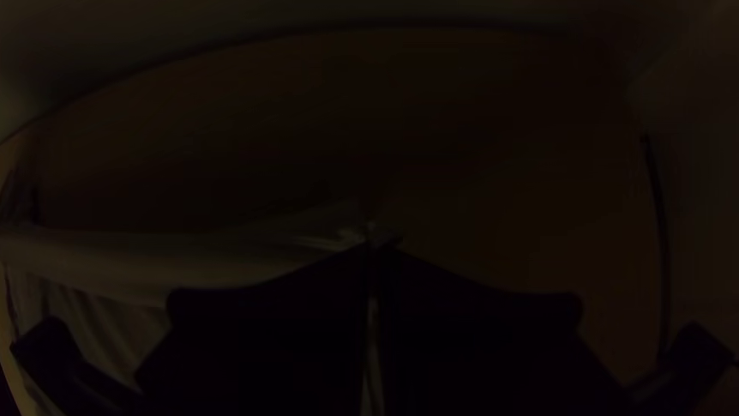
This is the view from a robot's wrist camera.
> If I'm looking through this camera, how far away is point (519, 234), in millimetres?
196
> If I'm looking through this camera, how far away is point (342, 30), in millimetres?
220
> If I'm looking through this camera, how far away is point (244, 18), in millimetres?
215
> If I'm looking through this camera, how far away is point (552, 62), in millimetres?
222
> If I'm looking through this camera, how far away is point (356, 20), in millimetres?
241
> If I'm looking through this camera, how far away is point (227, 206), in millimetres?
193
